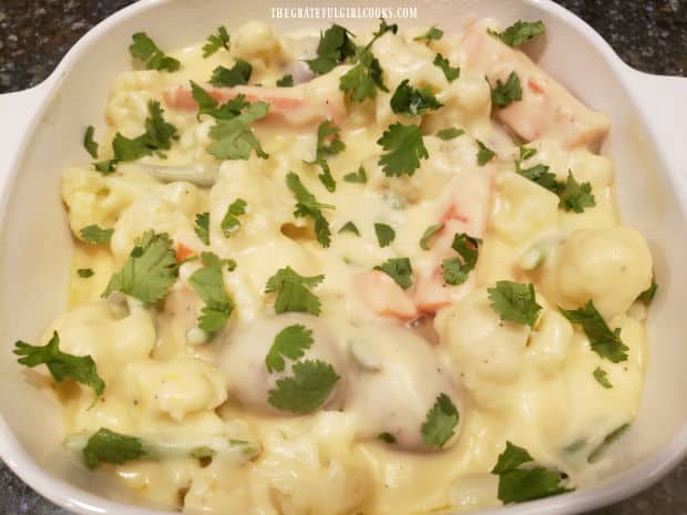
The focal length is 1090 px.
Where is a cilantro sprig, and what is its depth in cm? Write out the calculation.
Location: (61, 363)
Edges: (14, 343), (104, 382)
Size in pixels = √((104 - 14)² + (382 - 343)²) = 98 px
Physical size ≈ 3.0 cm
Depth = focal length · physical size / size in pixels = 1090 · 3.0 / 98 = 33.4 cm
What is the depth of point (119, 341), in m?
0.35
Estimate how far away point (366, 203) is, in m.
0.40
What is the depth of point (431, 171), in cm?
38.9
